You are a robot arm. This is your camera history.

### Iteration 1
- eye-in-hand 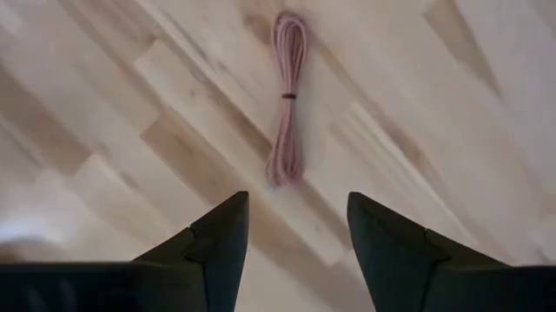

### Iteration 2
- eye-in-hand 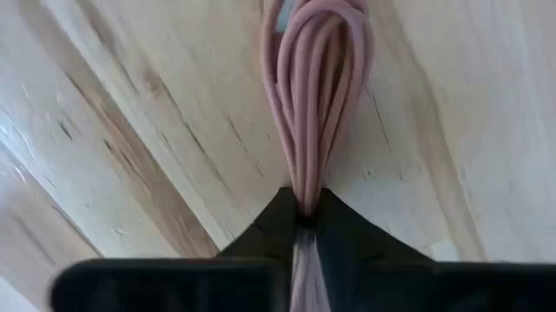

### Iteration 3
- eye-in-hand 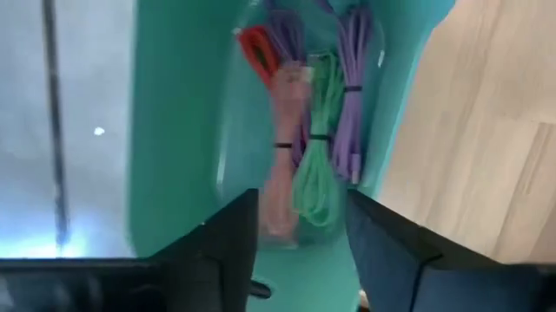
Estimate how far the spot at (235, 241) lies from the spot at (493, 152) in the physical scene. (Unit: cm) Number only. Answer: 28.0
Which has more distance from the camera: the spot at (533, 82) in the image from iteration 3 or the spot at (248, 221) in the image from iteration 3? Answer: spot at (533, 82) in the image from iteration 3
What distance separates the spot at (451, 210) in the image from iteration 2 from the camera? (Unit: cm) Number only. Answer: 9.7
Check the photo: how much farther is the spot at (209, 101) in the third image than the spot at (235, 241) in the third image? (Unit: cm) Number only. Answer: 21.0
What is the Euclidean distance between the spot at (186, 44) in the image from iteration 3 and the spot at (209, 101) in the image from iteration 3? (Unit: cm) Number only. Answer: 6.3
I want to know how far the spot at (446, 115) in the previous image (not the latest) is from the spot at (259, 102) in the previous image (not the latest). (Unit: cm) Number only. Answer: 5.6
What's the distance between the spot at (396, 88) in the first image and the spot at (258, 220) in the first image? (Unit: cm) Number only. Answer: 18.9
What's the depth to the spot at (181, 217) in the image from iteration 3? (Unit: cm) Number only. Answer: 26.1
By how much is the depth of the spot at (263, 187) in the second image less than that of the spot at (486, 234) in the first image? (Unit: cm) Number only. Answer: 20.4
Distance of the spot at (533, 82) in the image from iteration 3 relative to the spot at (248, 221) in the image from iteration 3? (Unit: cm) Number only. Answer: 28.4
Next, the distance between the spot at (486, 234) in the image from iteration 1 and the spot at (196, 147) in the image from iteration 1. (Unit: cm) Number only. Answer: 31.6
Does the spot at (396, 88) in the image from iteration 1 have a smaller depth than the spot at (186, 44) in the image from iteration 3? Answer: No
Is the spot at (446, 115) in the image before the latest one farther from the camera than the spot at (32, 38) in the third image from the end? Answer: No
